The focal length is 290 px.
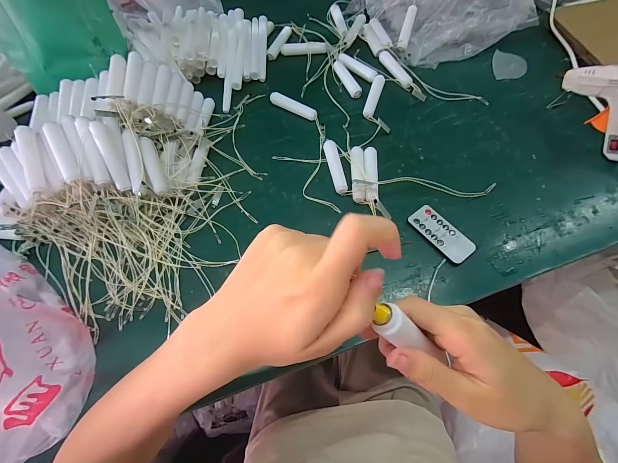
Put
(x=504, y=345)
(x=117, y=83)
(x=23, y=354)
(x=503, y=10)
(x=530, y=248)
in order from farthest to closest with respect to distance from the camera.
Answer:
(x=503, y=10) → (x=117, y=83) → (x=530, y=248) → (x=23, y=354) → (x=504, y=345)

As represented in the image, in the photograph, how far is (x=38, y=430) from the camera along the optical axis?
0.287 m

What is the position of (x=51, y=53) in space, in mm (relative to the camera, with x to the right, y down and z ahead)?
(-411, -283, 467)

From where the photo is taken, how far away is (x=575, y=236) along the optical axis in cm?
37.1

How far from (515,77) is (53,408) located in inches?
31.32

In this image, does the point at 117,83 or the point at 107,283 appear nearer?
the point at 107,283

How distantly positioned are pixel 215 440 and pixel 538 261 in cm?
103.5

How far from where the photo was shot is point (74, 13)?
45.0 centimetres

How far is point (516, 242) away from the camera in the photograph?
37.2cm

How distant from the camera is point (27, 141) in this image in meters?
0.372

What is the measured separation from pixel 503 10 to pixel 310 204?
0.493 metres

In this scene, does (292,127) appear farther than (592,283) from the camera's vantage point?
No

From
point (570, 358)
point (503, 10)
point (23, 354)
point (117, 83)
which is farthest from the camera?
point (570, 358)

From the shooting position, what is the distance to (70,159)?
1.206 feet

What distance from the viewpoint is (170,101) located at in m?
0.455

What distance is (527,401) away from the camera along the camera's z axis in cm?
17.2

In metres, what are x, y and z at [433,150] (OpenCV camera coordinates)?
(0.190, -0.123, 0.449)

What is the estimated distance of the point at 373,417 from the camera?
1.602ft

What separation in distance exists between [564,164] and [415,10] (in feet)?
1.281

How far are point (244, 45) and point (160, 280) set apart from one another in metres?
0.451

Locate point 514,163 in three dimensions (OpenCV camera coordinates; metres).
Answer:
(0.299, -0.099, 0.427)

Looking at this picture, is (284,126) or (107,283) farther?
(284,126)

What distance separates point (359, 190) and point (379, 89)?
219 mm
